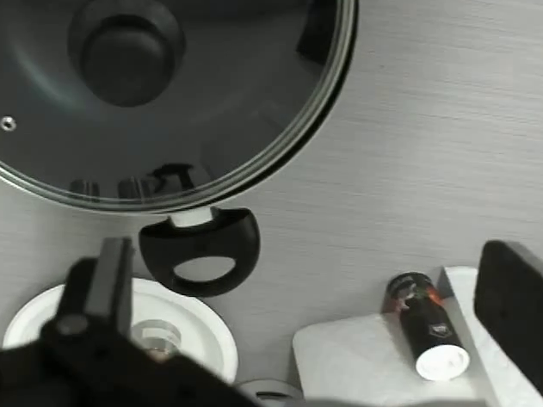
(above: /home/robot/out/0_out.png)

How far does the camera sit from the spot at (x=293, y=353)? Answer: 26.0 inches, roughly.
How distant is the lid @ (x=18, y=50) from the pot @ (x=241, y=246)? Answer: It's about 8.0 inches.
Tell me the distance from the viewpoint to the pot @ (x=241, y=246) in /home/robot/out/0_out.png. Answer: It's 16.2 inches away.
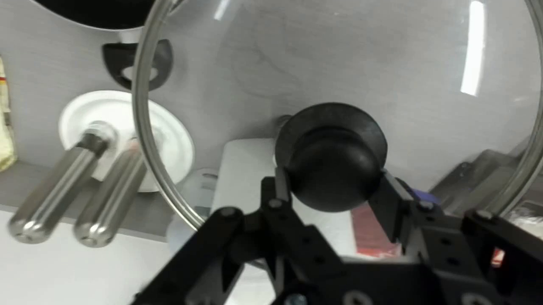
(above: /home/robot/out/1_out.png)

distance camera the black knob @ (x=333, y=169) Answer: Approximately 6.1 inches.
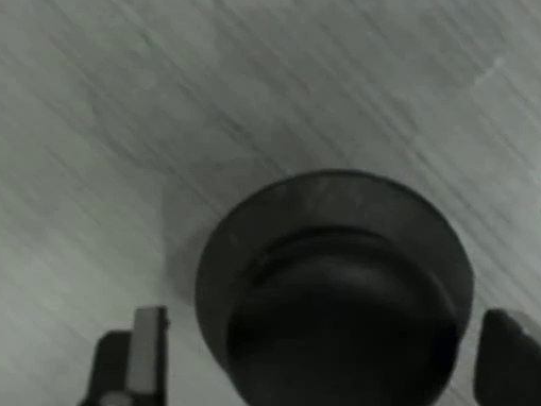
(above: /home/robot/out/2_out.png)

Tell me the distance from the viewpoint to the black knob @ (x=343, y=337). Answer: That's 6.2 inches.
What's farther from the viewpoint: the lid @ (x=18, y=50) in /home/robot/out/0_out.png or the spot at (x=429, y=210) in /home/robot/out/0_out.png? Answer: the spot at (x=429, y=210) in /home/robot/out/0_out.png
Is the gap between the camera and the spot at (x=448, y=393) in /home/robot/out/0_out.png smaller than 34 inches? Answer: yes
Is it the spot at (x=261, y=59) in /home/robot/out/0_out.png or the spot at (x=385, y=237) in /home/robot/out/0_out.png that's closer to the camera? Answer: Pretty sure it's the spot at (x=261, y=59) in /home/robot/out/0_out.png.
